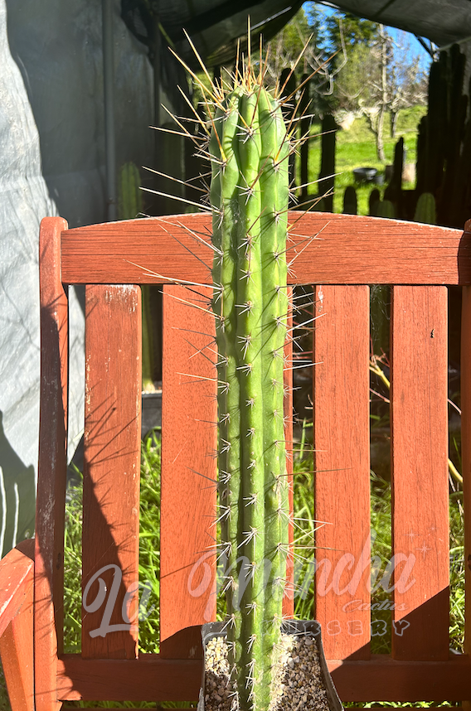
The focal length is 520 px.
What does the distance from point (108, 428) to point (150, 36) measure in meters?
2.00

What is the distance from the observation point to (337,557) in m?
0.94

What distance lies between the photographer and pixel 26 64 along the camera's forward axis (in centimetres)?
145

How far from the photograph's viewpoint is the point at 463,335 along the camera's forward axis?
3.10 feet

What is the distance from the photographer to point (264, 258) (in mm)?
605

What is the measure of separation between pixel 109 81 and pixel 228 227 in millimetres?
1791

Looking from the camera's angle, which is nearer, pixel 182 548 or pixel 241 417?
pixel 241 417

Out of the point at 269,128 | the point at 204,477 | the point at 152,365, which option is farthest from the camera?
the point at 152,365

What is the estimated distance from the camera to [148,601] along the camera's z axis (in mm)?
1484

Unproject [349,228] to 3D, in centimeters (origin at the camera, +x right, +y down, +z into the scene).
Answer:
(20, -22, 90)

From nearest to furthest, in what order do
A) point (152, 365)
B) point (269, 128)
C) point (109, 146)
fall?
point (269, 128) < point (109, 146) < point (152, 365)

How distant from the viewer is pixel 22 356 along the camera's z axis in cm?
146

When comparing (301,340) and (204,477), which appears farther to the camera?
(301,340)

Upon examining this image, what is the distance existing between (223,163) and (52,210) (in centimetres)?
128

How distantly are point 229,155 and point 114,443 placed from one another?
56 centimetres

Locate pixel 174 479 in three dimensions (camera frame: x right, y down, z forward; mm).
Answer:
(-109, 222, 931)

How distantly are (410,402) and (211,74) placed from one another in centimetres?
193

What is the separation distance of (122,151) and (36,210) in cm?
80

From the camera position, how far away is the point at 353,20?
7.18 ft

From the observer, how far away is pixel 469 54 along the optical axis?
81.9 inches

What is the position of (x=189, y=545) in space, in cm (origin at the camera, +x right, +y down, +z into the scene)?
(-8, 34, 94)

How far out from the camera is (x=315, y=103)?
2.28 m

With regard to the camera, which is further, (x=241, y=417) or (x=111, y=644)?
(x=111, y=644)
